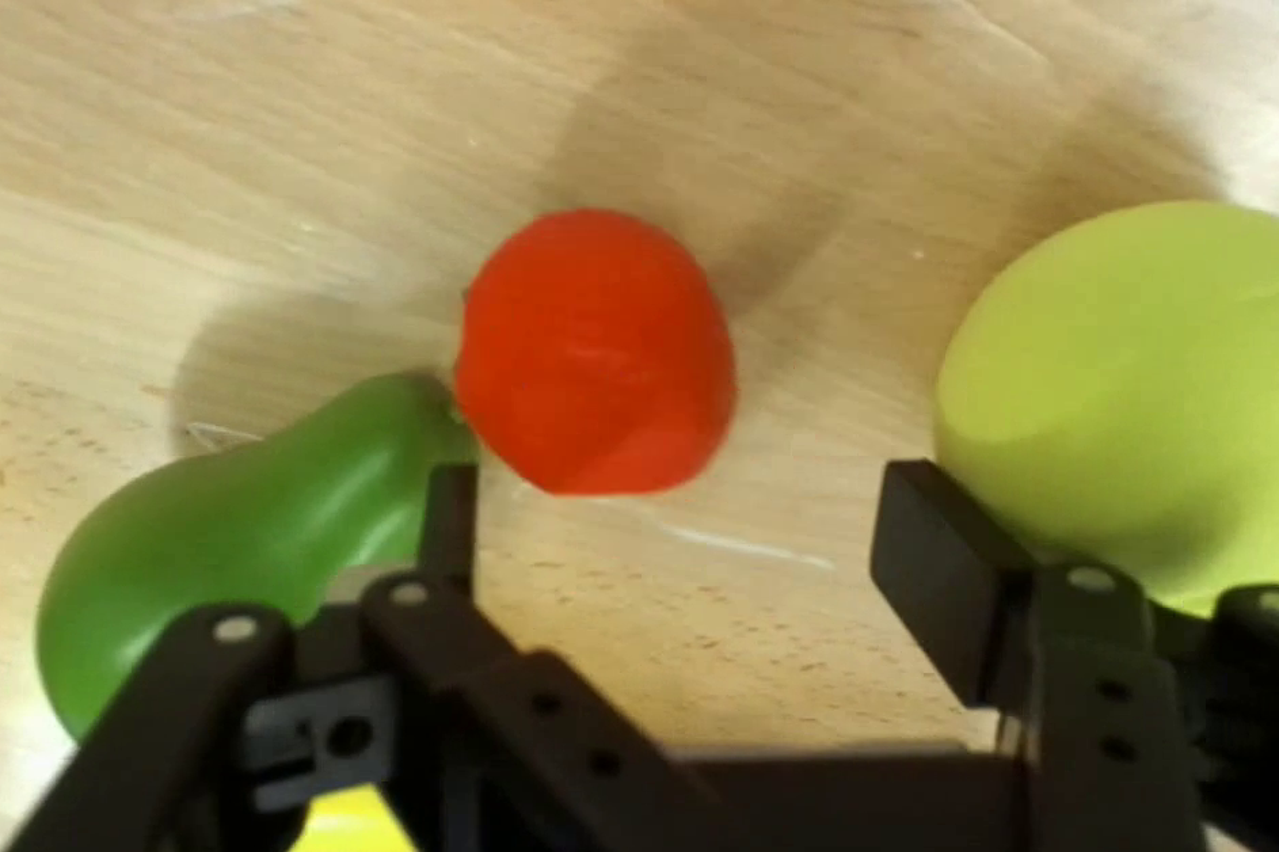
Prompt: Suppose the yellow ball and the red fruit at column 596, row 388 swapped spots. In the image, which side of the red fruit at column 596, row 388 would the yellow ball then be on: right or left?
(A) right
(B) left
Response: B

Prompt: For a person standing opposite the camera and facing it, which side of the yellow ball is the red fruit at column 596, row 388 on from their point of view, left or right?
(A) left
(B) right
Response: B

